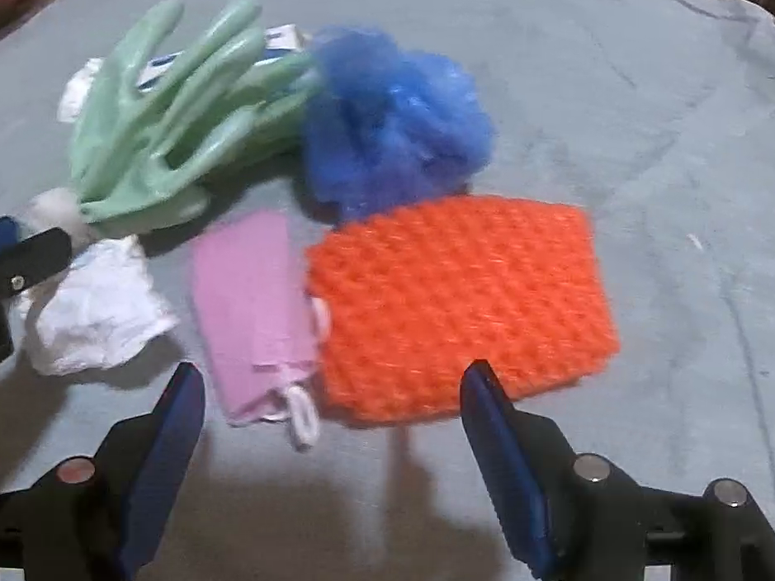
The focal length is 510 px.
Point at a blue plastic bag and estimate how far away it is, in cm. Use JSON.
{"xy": [389, 121], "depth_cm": 19.3}
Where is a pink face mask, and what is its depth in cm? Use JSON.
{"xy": [253, 315], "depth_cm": 17.7}
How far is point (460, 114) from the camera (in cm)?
19.1
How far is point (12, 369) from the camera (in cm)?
19.9
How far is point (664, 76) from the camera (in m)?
0.295
